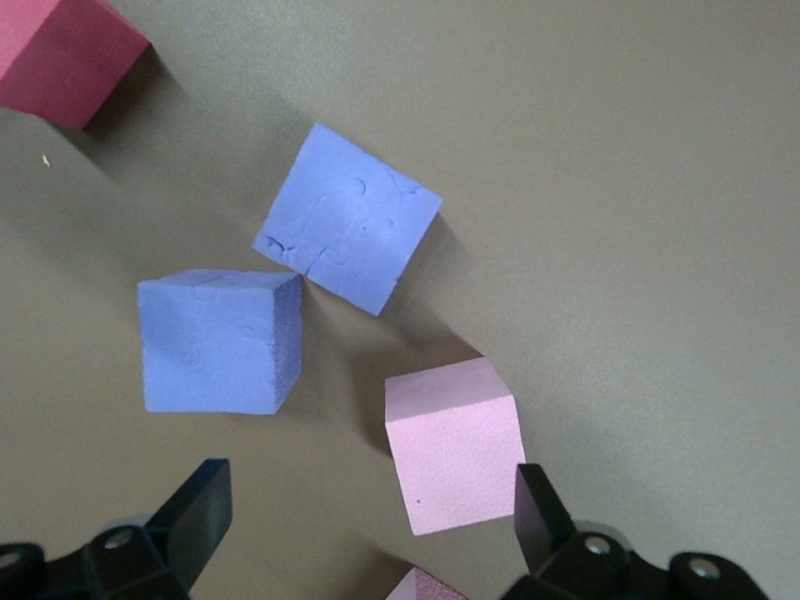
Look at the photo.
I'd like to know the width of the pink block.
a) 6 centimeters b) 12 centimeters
a
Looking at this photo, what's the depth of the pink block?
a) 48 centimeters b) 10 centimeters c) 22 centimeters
c
